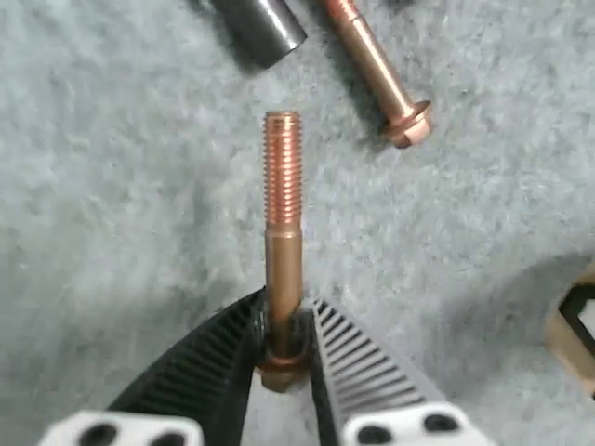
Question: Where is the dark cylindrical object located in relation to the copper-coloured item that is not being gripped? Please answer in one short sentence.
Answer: The dark cylindrical object is to the left of the copper-coloured item that is not being gripped.

Question: Relative to the camera, is the bolt @ (282,204) nearer than the point at (242,87)?
Answer: Yes.

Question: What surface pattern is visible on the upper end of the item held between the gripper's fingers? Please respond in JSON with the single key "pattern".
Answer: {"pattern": "screw threads"}

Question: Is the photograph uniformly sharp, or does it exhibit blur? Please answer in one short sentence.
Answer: The photograph is not uniformly sharp, as parts of it appear soft and blurred.

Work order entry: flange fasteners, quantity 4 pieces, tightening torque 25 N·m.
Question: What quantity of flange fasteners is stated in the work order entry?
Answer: 4 pieces

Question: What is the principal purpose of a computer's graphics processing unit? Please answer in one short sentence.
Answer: A graphics processing unit is principally designed to render images and perform many calculations in parallel.

